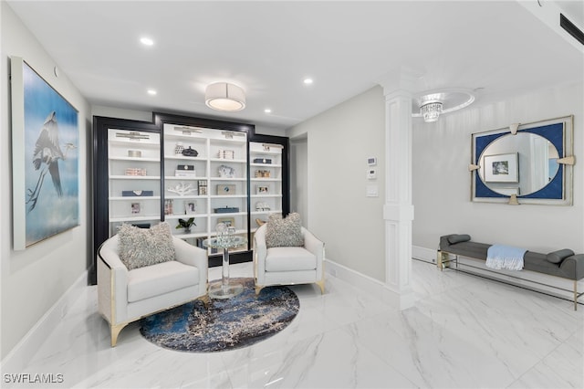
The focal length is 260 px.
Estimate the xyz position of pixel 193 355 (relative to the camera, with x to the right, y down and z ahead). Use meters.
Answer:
(-0.77, 1.26, 2.01)

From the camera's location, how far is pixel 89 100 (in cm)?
361

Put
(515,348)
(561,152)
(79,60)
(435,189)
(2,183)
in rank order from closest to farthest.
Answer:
(2,183) < (515,348) < (79,60) < (561,152) < (435,189)

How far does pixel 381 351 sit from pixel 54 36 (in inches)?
147

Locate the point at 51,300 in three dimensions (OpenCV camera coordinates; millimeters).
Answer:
(-2243, 992, 2391)

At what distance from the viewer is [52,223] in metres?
2.28

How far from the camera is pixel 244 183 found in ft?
16.1

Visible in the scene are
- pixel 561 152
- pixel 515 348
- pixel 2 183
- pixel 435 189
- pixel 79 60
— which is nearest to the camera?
pixel 2 183

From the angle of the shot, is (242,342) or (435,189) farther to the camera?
(435,189)

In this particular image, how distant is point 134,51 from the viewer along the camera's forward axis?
235cm

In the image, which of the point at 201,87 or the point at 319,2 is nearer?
the point at 319,2

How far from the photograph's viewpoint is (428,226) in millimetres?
4672

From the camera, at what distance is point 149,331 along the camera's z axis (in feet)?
7.70

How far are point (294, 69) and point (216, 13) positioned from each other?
1035 mm

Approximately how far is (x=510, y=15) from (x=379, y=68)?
3.48ft

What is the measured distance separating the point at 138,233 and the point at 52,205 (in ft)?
2.44

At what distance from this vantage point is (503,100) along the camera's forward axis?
362 centimetres

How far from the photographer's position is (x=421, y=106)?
12.1 ft

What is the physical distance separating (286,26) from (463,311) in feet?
10.7

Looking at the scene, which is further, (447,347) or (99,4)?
(447,347)

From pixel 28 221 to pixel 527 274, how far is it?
5370 millimetres

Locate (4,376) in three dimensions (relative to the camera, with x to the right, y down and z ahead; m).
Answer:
(-1.86, 1.17, 1.65)

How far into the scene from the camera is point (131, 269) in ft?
8.57
